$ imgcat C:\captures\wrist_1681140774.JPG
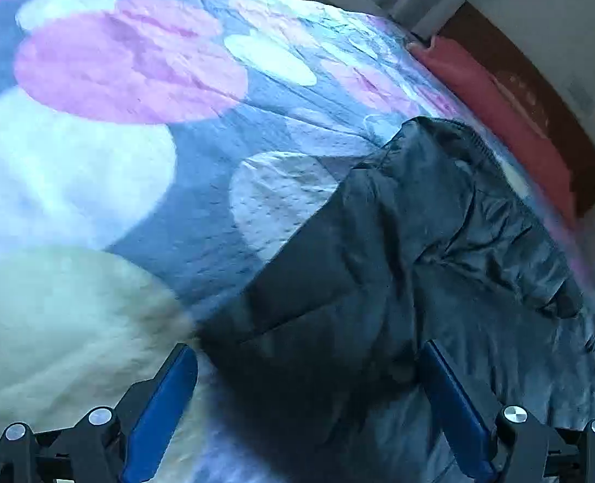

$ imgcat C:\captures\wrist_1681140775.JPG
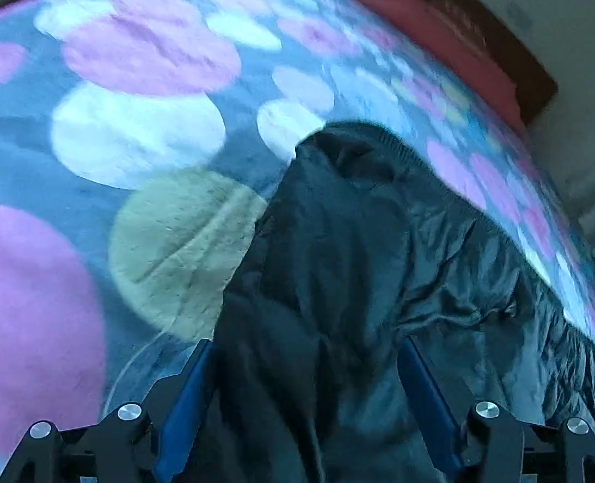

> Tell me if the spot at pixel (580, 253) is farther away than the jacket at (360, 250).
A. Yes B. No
A
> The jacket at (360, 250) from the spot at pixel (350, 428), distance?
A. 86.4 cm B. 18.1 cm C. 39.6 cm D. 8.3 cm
D
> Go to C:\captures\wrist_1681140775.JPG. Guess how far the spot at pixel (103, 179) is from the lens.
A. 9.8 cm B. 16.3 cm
B
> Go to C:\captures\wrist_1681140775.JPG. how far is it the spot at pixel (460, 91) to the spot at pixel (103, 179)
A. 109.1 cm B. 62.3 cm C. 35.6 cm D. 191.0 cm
A
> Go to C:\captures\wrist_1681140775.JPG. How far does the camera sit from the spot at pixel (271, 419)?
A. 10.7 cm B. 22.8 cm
A
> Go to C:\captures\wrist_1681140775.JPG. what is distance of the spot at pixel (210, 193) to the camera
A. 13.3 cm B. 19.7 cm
B
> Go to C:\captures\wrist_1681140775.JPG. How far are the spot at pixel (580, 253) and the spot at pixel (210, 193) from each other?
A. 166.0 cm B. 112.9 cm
B
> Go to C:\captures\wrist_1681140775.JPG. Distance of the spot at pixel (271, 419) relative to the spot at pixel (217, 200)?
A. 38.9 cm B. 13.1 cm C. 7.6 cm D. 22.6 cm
B
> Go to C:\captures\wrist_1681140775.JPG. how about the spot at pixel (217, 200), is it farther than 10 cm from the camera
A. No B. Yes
B
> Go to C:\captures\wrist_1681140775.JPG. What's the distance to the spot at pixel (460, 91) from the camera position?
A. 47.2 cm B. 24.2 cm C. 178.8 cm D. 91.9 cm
D
